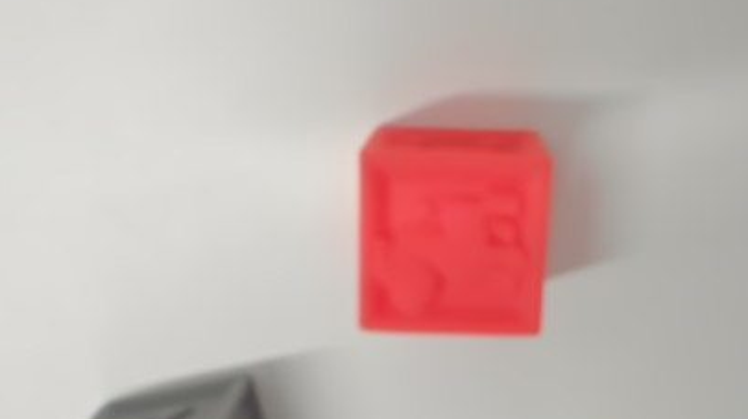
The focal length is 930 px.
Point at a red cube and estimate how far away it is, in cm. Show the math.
Position in the image: (453, 200)
Opposite edges: (362, 228), (545, 233)
Size in pixels = sqrt((545 - 362)^2 + (233 - 228)^2) = 183 px
Physical size ≈ 5.2 cm
Depth = focal length * physical size / size in pixels = 930 * 5.2 / 183 = 26.4 cm
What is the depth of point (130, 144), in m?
0.311
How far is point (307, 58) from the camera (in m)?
0.303
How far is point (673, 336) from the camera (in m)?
0.328
